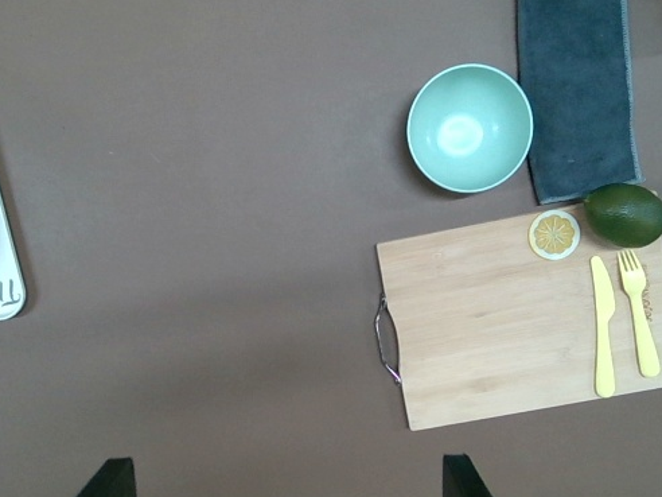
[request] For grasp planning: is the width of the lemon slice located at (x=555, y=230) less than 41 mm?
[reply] No.
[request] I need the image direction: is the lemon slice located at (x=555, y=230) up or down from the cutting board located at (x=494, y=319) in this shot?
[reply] up
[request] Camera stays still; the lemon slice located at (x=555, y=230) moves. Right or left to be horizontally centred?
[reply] left
